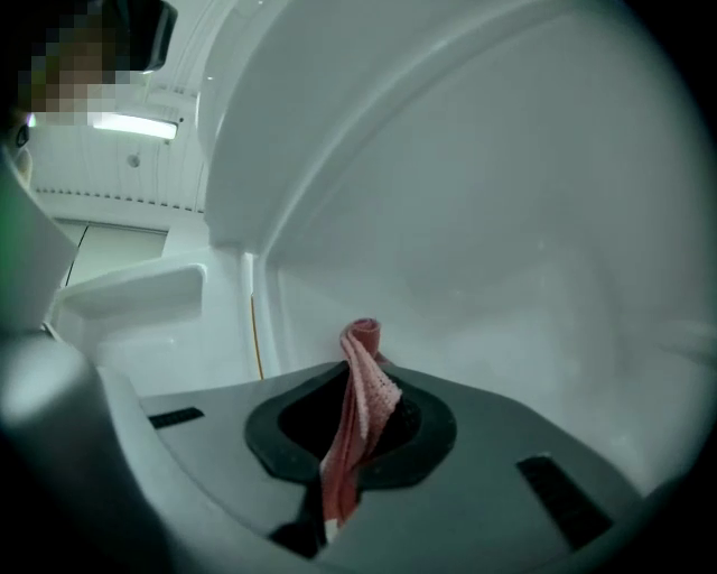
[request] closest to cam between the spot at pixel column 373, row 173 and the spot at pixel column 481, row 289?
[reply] the spot at pixel column 373, row 173
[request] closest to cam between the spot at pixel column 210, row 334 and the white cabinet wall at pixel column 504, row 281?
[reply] the spot at pixel column 210, row 334
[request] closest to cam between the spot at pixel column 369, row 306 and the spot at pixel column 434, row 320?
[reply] the spot at pixel column 369, row 306
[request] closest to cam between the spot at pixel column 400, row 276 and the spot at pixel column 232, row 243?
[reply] the spot at pixel column 232, row 243
